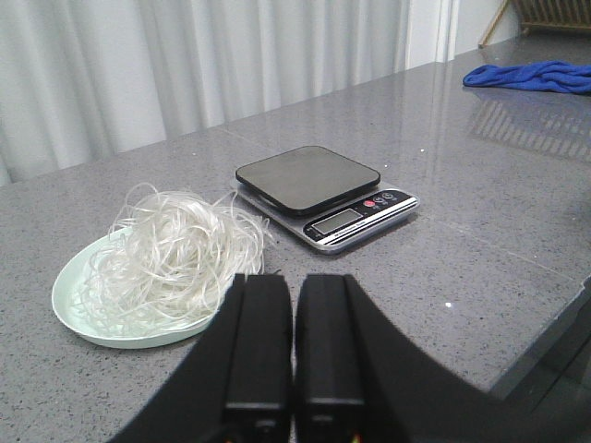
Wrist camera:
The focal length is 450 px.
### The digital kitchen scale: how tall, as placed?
~3.9cm

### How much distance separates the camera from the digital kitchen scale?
~49.6cm

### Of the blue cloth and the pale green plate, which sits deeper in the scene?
The blue cloth

